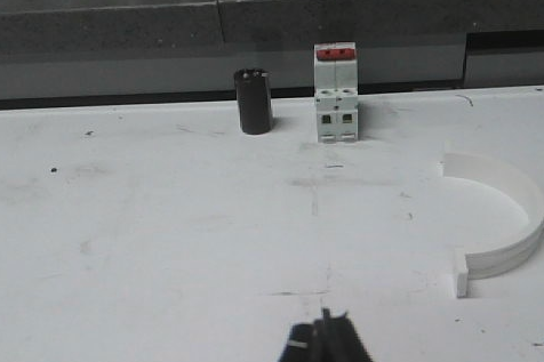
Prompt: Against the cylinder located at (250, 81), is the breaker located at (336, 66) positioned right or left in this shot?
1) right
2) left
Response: 1

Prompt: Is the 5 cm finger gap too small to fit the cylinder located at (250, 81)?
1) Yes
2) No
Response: 2

